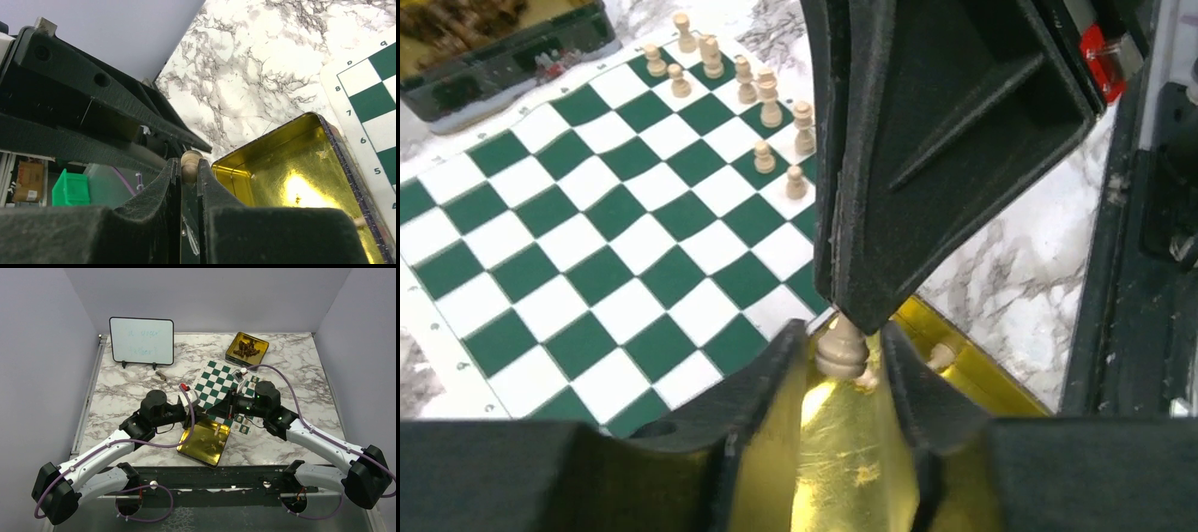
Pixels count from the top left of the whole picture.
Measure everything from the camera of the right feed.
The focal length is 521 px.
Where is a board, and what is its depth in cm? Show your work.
Pixel: (594, 247)
Edges: (427, 357), (792, 138)
Span in pixels = √((792 − 427)² + (357 − 138)²) = 426 px
True span ≈ 29.8 cm
Distance from the camera = focal length × true span ÷ span in pixels = 521 × 29.8 ÷ 426 = 36.4 cm
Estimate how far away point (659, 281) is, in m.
0.369
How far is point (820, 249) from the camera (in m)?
0.142
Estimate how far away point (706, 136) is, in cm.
43.2
